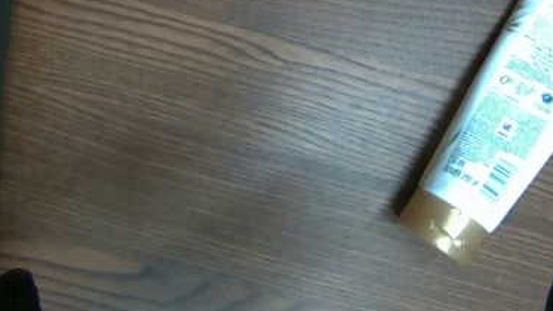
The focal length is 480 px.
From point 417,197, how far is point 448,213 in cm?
2.3

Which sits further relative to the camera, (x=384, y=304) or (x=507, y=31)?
(x=384, y=304)

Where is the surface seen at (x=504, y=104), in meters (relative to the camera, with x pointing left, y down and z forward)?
(-0.135, -0.030, 0.281)

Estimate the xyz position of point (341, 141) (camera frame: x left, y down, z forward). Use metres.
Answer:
(-0.042, -0.009, 0.313)

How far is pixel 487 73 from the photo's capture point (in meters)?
0.292

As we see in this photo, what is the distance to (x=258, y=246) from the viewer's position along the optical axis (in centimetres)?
31.5

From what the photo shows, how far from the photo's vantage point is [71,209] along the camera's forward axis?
0.311m

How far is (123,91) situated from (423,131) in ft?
0.642

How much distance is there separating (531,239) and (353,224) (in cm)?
12.0

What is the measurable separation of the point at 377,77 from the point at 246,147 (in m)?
0.096

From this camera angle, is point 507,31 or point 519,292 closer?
point 507,31

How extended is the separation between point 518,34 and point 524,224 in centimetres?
12.4

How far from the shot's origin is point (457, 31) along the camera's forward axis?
1.019ft

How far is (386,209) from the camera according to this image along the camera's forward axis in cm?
31.5

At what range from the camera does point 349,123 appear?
1.024 ft

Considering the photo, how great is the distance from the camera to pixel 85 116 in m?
0.308

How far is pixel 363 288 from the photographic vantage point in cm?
31.8

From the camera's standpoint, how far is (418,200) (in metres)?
0.284

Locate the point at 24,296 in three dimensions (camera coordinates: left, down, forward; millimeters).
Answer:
(48, 27, 93)

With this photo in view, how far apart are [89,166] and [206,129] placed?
0.257 feet
